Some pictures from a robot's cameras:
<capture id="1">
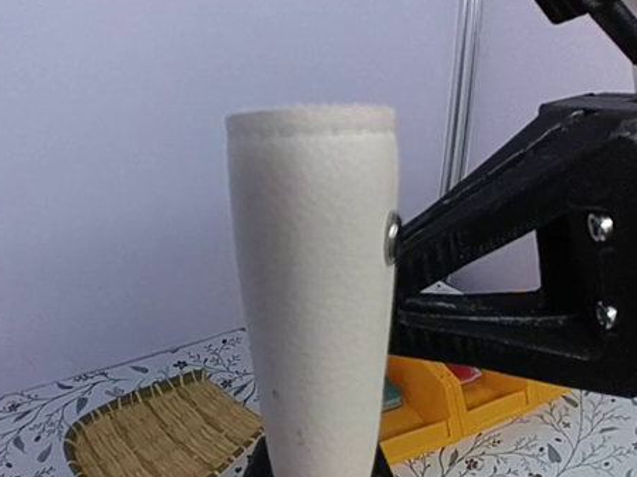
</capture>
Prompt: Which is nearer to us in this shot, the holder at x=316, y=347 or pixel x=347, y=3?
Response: The holder at x=316, y=347.

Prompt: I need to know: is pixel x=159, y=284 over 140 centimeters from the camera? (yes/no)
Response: No.

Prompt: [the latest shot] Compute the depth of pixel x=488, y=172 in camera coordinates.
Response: ~11.2 centimeters.

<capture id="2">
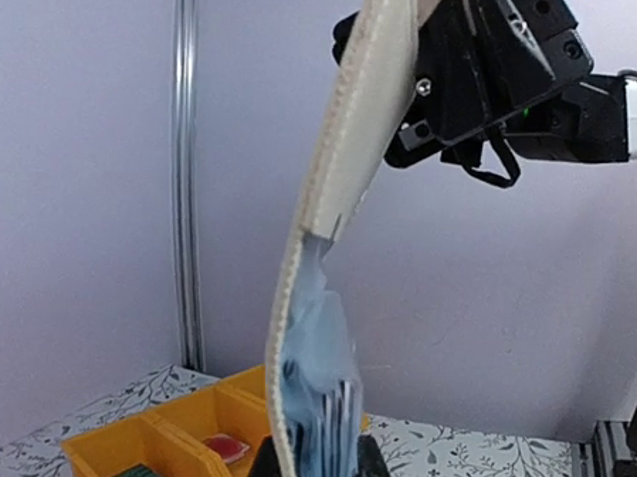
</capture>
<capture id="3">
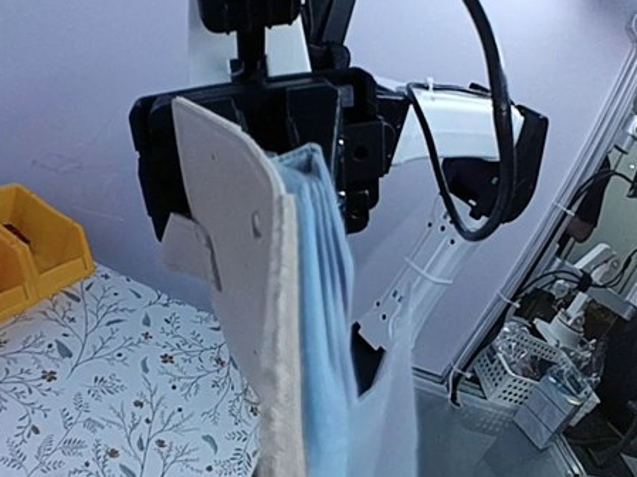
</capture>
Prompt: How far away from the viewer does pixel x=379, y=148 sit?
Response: ~20.5 centimeters.

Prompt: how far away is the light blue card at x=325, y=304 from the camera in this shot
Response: ~8.5 centimeters.

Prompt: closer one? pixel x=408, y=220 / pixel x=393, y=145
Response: Pixel x=393, y=145.

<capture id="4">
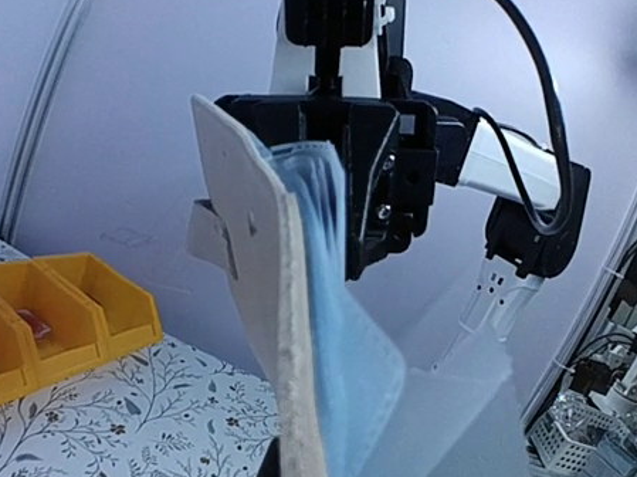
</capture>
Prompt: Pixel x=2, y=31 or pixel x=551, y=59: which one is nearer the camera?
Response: Pixel x=2, y=31.

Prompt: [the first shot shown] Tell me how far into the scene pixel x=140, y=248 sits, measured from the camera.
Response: ~58.4 centimeters.

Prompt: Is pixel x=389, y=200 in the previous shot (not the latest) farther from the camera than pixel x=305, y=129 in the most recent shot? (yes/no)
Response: Yes.

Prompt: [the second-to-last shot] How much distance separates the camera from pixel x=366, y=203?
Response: ~20.6 centimeters.

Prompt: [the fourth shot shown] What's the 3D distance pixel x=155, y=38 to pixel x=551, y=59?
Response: ~65.1 centimeters.

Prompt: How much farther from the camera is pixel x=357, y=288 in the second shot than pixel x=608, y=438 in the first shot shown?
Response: 25.1 centimeters.

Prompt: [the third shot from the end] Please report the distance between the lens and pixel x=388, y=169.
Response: ~70.6 centimeters.

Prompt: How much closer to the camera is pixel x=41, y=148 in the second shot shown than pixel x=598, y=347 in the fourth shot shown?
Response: 14.2 centimeters.

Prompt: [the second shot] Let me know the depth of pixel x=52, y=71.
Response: ~58.3 centimeters.

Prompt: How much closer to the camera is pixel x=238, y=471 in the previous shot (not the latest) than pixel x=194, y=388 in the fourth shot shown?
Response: 16.2 centimeters.

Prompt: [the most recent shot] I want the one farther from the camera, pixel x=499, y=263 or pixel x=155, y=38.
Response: Pixel x=155, y=38.

